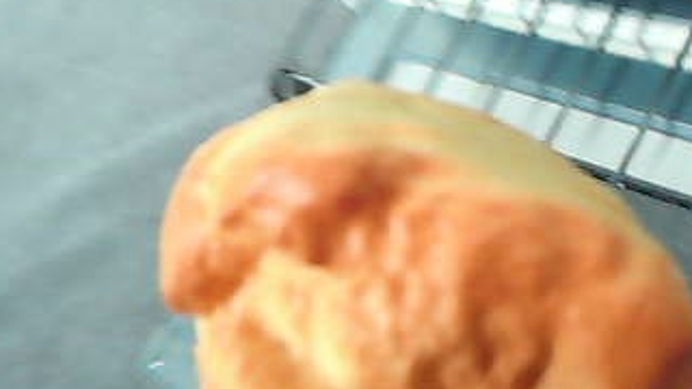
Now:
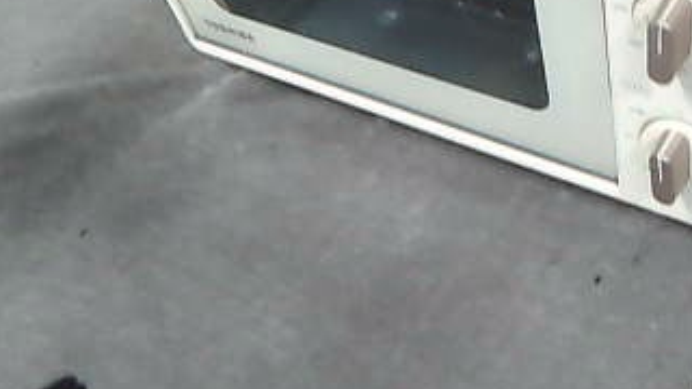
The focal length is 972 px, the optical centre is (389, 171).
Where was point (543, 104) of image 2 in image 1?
out of view
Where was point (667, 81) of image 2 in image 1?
out of view
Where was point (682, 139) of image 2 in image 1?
out of view
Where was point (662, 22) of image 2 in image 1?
out of view
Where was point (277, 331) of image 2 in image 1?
out of view
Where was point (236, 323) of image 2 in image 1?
out of view
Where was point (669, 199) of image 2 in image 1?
out of view
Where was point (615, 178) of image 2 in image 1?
out of view
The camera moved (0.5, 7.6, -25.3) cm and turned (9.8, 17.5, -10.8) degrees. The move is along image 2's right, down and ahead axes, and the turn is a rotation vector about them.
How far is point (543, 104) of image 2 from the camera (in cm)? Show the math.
Match in image 1: out of view, so can't triangulate
Estimated depth ≈ 46.9 cm
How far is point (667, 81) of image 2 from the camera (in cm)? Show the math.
Match in image 1: out of view, so can't triangulate
Estimated depth ≈ 37.6 cm
